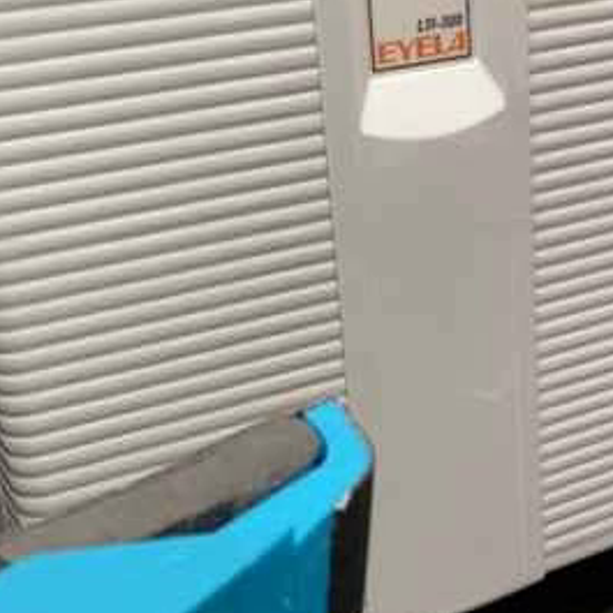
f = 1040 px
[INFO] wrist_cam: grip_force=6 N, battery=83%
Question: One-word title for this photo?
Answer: Equipment

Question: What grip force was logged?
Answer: The logged grip force was 6 N.

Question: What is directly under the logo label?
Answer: A white, fan-shaped patch is directly under the logo label.

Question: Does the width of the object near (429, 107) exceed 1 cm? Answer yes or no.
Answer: yes

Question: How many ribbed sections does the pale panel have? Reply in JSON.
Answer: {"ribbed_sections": 2}

